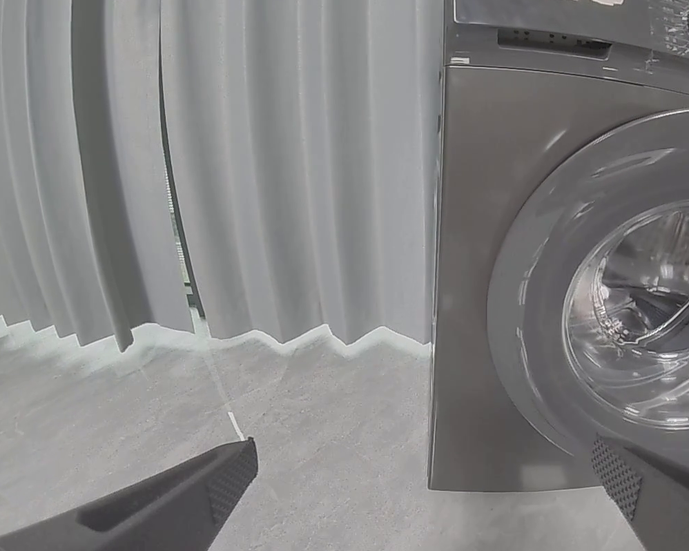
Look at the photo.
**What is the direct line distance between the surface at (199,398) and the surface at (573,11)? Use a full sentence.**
The estimated distance from the surface at (573,11) to the surface at (199,398) is 109 centimeters.

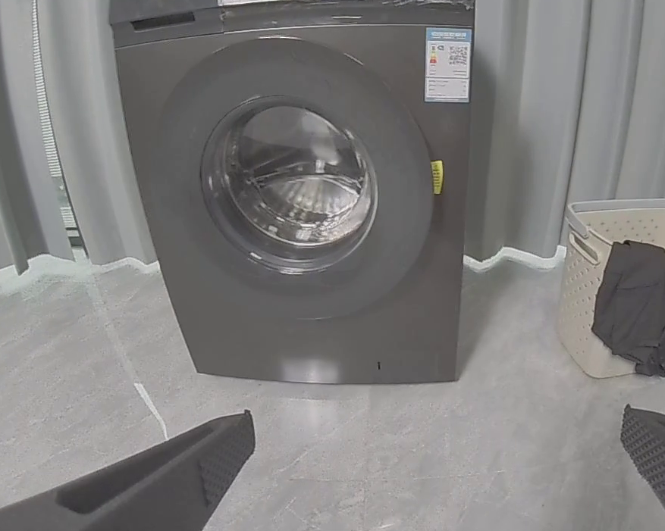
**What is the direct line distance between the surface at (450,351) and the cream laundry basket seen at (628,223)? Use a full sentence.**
The estimated distance from the cream laundry basket seen at (628,223) to the surface at (450,351) is 57 centimeters.

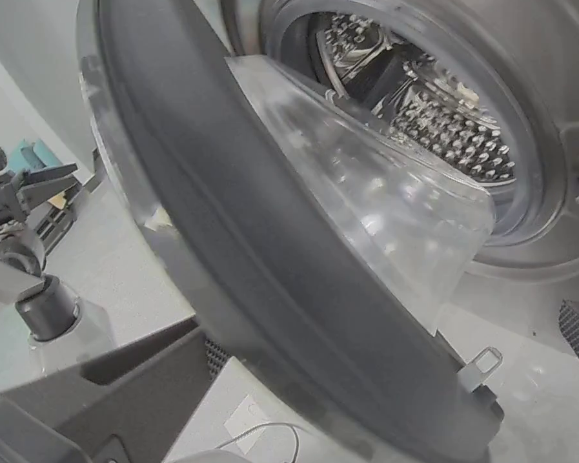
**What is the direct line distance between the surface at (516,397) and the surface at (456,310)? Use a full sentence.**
The estimated distance from the surface at (456,310) to the surface at (516,397) is 20 centimeters.

